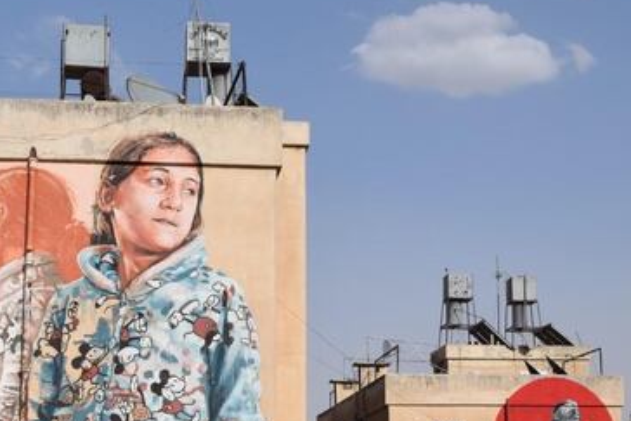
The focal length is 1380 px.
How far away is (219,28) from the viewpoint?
29643mm

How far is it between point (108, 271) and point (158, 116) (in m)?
3.00

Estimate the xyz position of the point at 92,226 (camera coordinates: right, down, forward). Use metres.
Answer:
(-3.93, 0.28, 24.52)

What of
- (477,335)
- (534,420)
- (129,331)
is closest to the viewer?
(129,331)

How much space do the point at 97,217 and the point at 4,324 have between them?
2496 millimetres

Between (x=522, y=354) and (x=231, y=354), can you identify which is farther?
(x=522, y=354)

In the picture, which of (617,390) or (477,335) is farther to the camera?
(477,335)

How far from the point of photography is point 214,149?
25.3m

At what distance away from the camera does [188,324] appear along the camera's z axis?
24409 mm

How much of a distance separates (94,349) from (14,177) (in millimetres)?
3352

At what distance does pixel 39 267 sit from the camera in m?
24.2

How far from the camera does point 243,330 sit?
24.6 meters

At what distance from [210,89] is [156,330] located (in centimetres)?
706

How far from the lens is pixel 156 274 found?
2448cm

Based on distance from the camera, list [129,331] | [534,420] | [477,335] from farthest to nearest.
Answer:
[477,335] > [534,420] > [129,331]

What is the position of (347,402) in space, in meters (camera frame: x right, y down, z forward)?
(1.24, 7.42, 53.00)

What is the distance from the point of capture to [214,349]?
2440cm

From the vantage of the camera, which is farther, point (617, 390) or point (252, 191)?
point (617, 390)

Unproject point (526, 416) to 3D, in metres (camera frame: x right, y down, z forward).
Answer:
(7.04, 6.89, 45.78)

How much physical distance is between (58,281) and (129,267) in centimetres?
125

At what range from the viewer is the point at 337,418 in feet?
181

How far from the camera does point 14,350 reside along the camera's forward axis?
23.8 metres

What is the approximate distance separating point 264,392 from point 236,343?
99 cm
